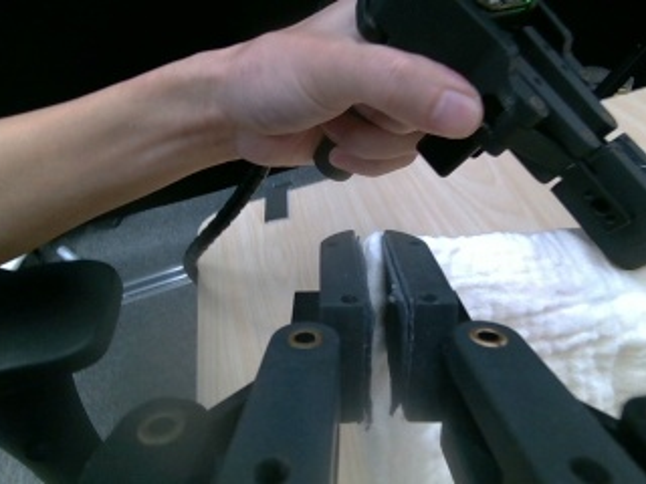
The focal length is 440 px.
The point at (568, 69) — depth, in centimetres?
Approximately 15.2 cm.

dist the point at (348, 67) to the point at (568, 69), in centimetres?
Approximately 7.8 cm.

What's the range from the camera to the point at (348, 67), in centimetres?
Approximately 14.6 cm.

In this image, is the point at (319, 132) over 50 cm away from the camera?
No.

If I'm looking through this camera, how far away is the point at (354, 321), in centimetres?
Approximately 7.8 cm.

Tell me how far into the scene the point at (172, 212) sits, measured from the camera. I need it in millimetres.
Approximately 1574 mm.

